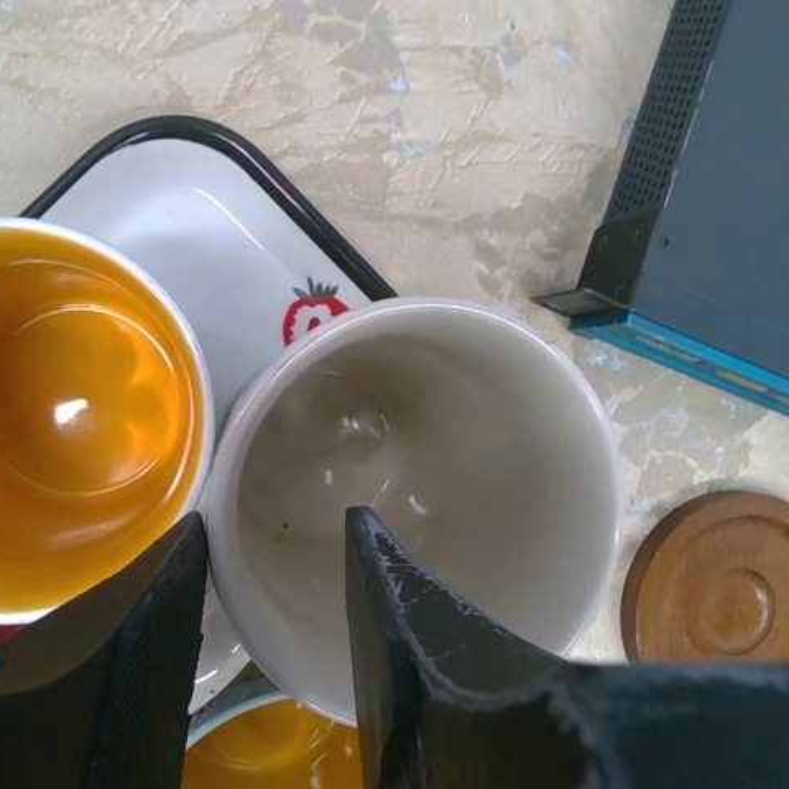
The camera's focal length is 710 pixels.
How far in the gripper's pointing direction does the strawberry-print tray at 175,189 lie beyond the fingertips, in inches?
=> About 6.2 in.
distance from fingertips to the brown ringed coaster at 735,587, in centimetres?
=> About 26.9 cm.
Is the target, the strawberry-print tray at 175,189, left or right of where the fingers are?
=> Left.
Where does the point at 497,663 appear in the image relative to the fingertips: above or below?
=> Below.
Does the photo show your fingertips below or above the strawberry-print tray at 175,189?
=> Below.
